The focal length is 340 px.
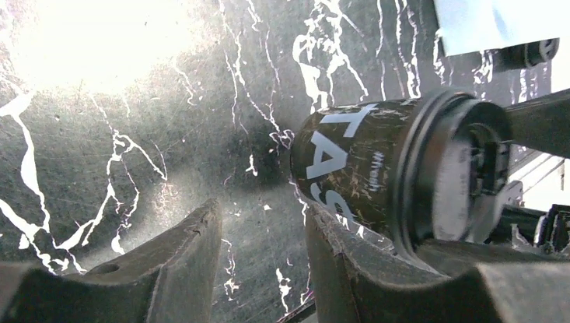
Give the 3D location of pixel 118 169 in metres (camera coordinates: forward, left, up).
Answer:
(0.188, 0.096, -0.005)

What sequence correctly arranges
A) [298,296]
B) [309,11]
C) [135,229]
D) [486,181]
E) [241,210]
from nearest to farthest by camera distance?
[486,181]
[135,229]
[241,210]
[309,11]
[298,296]

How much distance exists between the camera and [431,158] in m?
0.143

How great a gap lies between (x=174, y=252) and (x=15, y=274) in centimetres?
5.4

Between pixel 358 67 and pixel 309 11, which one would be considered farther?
pixel 358 67

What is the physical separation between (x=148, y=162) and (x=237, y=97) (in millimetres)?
74

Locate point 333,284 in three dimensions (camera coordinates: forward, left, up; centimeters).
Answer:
(9.1, -1.3, -3.3)

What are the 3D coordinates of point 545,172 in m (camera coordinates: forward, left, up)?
(0.616, -0.463, -0.020)

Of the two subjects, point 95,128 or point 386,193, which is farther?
point 95,128

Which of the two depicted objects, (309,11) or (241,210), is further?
(309,11)

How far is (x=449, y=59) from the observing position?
389 millimetres

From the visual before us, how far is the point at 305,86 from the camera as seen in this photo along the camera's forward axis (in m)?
0.266

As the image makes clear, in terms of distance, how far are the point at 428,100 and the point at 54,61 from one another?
0.183 metres

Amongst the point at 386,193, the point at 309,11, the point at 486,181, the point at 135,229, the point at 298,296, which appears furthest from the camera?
the point at 298,296

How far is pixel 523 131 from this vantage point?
0.597 feet

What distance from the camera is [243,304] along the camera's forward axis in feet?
0.819

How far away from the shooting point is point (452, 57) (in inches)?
15.48

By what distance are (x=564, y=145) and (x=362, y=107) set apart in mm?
101

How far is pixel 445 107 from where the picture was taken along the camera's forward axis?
15.1 centimetres

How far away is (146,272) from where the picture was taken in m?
0.069

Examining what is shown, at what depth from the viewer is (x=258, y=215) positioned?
0.822 feet

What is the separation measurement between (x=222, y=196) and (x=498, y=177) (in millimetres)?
164

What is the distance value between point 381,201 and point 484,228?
0.232 ft
